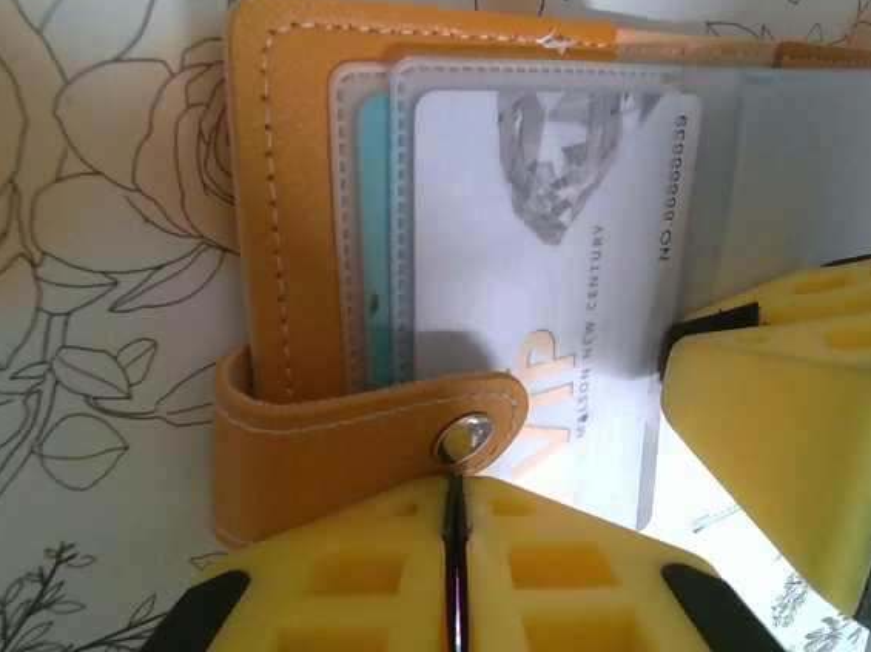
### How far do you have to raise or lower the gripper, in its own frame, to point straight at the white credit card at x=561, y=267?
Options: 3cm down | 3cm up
3cm up

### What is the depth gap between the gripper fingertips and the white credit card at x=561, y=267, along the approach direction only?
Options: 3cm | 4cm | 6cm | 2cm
2cm

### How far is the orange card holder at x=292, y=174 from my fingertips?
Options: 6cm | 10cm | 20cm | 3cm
6cm

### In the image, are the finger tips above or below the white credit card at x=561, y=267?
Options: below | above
below

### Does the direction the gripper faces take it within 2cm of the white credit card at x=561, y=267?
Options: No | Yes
No

